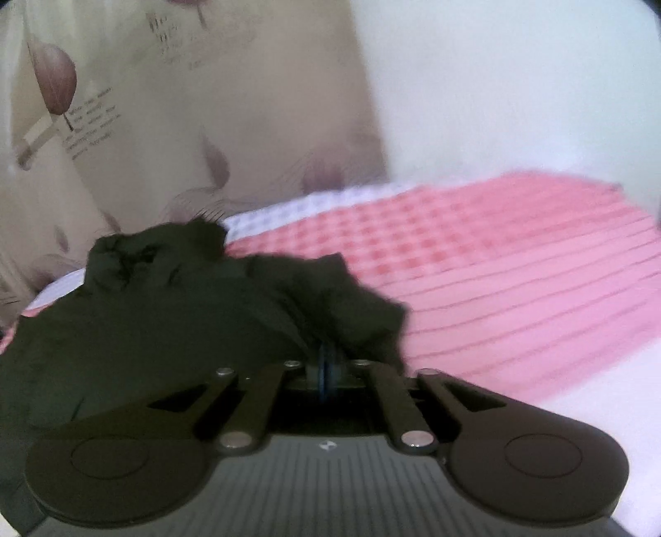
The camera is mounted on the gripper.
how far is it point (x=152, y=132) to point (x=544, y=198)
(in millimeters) 548
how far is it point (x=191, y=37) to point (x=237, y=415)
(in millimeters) 392
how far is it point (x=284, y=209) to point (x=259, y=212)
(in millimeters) 40
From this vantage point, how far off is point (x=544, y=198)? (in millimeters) 308
